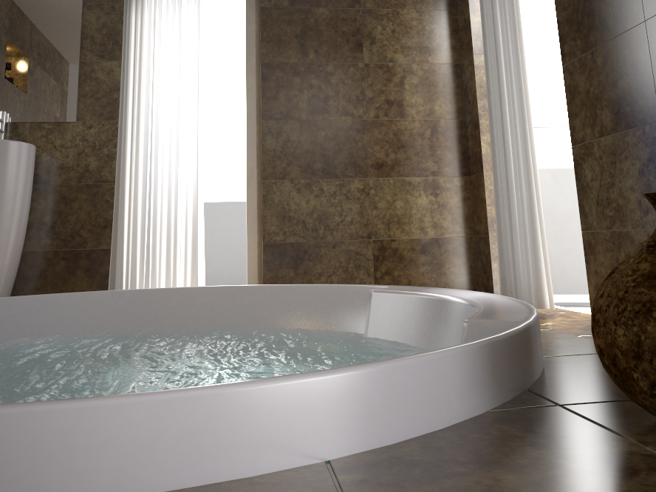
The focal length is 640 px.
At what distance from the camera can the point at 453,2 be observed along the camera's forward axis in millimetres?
3893

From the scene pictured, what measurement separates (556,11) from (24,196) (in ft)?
9.02

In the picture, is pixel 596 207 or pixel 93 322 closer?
pixel 93 322

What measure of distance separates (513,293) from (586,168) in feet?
2.96

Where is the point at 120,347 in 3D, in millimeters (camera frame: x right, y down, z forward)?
(-576, 272, 1881)

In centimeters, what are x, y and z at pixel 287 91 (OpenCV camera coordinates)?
(-25, -92, 374)

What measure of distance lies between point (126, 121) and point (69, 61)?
1.62 feet

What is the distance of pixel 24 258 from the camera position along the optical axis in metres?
3.54

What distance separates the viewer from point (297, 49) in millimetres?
3749

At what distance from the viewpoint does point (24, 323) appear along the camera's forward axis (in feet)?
6.92

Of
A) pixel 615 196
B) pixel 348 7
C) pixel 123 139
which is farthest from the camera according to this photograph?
pixel 348 7

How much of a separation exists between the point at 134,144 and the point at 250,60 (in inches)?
34.0

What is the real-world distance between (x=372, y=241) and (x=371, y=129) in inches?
26.0

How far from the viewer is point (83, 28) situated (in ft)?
11.7

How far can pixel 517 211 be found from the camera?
3.21 meters

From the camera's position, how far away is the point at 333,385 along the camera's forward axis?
2.42ft

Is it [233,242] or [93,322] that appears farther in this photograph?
[233,242]

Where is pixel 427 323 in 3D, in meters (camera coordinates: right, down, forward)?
(0.26, 0.19, 1.75)

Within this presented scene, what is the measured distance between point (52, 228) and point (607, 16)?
117 inches

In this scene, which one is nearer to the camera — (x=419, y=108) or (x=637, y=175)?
(x=637, y=175)

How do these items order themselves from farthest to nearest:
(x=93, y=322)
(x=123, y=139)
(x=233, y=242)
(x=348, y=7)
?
1. (x=233, y=242)
2. (x=348, y=7)
3. (x=123, y=139)
4. (x=93, y=322)

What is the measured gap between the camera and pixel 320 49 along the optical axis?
377cm

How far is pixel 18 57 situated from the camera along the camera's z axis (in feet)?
11.5
